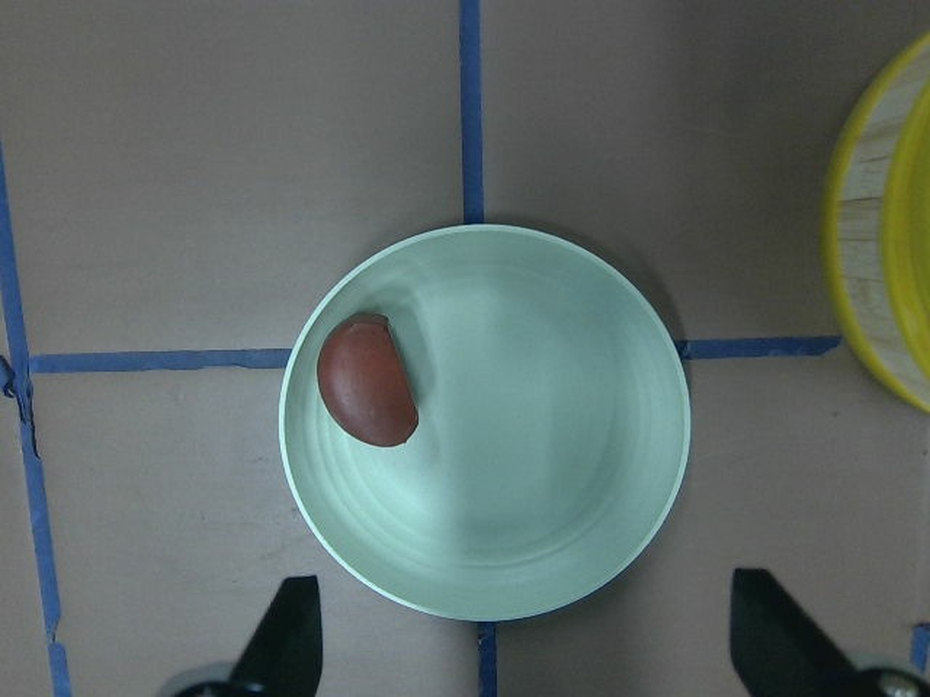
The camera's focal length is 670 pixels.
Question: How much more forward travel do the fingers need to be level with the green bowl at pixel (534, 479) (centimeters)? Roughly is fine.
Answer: 19 centimeters

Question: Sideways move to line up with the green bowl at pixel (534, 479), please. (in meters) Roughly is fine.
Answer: 0.02 meters to the right

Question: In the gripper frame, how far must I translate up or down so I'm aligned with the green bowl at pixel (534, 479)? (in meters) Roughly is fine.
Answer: 0.03 meters down

